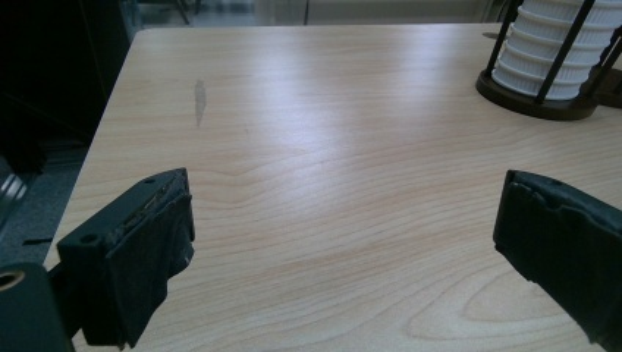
The point at x=345, y=153 vs the point at x=148, y=96: is the first one nearer the camera? Answer: Yes
Work out how far the point at x=216, y=56 is from the camera's viewpoint. Measure in metres. Round it. Just the number. Answer: 0.36
distance from camera to the point at x=404, y=211 in metres? Round it. Just the number. Answer: 0.18
How much distance separates the camera from the point at x=24, y=154 in metres? Round it. Just the number. Answer: 1.12
